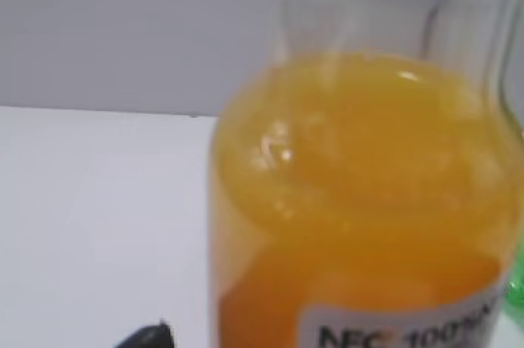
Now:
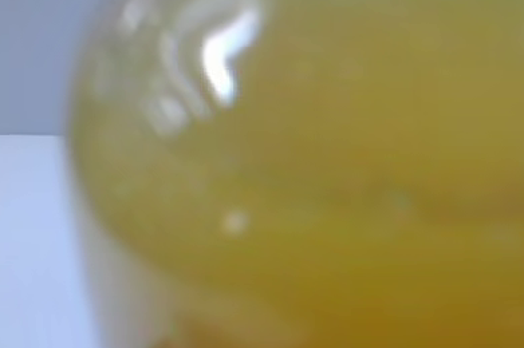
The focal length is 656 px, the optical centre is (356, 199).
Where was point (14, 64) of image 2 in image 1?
[2, 30]
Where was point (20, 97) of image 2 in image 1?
[8, 65]
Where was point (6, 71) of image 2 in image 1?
out of view
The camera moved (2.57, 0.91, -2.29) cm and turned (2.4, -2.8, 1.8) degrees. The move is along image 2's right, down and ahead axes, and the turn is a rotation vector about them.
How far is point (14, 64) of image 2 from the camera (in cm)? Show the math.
Same point in image 1: (2, 30)
Lens distortion: small
With the camera's turn undone = (2, 30) rotated by (-2.4, 2.8, -1.8) degrees = (41, 73)
Shift in x = 41 - 14 = 27 px
Pixels from centre = 41 - 356 = -315 px
Depth = (focal length * move right - pixels from centre * move ahead) / shift = (656 * 2.57 - (-315) * (-2.29)) / 27 = (1685.92 - 721.35) / 27 = 964.57 / 27 = 35.7 cm
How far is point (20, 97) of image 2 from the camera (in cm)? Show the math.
Same point in image 1: (8, 65)
Lens distortion: small
With the camera's turn undone = (8, 65) rotated by (-2.4, 2.8, -1.8) degrees = (47, 106)
Shift in x = 47 - 20 = 27 px
Pixels from centre = 47 - 356 = -309 px
Depth = (focal length * move right - pixels from centre * move ahead) / shift = (656 * 2.57 - (-309) * (-2.29)) / 27 = (1685.92 - 707.61) / 27 = 978.31 / 27 = 36.2 cm
